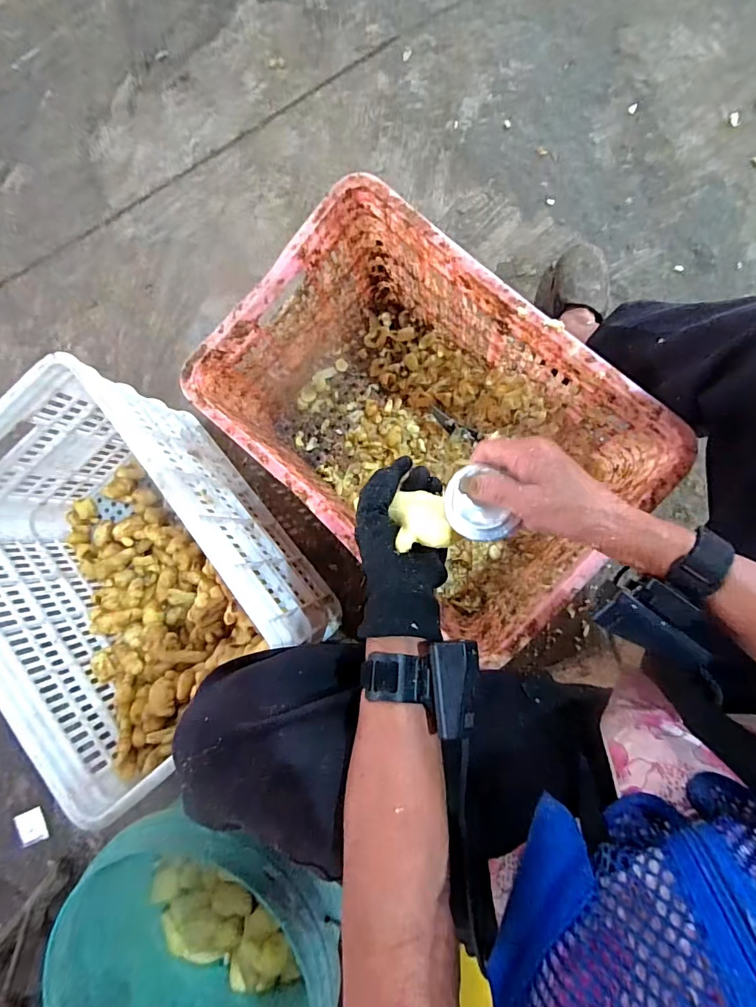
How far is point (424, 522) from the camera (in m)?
0.379
